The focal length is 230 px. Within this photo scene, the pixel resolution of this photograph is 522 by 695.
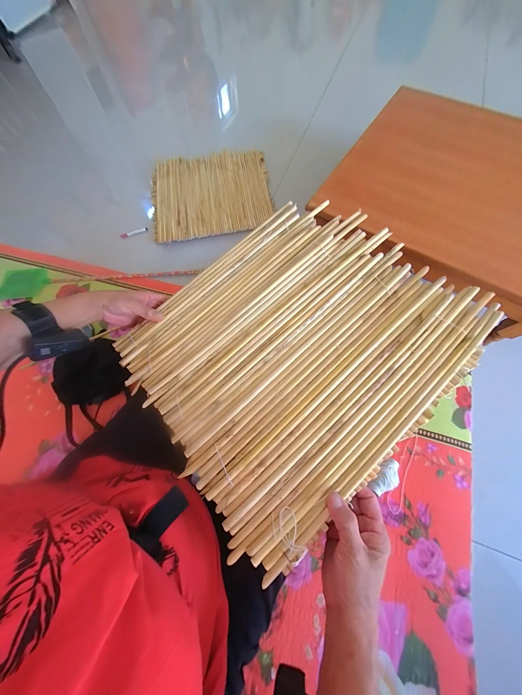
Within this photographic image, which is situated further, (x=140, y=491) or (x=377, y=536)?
(x=140, y=491)

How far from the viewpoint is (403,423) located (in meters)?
0.31

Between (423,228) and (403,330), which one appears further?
(423,228)

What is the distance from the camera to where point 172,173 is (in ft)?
3.50

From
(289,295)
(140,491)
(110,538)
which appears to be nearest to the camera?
(110,538)

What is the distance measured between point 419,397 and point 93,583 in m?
0.40

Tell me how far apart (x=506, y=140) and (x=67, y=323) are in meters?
1.29

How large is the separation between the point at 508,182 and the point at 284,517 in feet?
3.45

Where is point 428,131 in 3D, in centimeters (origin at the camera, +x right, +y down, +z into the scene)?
(53.9, -69.5, 74.4)

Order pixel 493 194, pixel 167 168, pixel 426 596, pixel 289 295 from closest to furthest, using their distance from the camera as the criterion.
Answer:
pixel 289 295, pixel 426 596, pixel 493 194, pixel 167 168

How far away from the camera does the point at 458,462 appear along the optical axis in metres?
0.64

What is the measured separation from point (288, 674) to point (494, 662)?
1092 mm

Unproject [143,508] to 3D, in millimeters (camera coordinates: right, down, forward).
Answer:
(-154, 211, 302)

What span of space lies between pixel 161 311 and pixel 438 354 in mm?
479

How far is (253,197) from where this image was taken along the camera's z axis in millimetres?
1012

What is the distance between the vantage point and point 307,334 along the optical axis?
38.5 centimetres

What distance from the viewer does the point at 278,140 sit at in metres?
1.23

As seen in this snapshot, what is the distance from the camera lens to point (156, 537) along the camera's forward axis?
0.918 feet

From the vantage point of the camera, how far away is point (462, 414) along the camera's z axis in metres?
0.68

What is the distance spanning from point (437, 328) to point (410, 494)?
52.2cm

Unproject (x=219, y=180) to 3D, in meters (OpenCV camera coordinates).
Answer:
(-0.189, -0.756, 1.045)

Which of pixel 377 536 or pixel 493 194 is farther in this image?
pixel 493 194

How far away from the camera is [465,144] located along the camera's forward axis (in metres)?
0.72
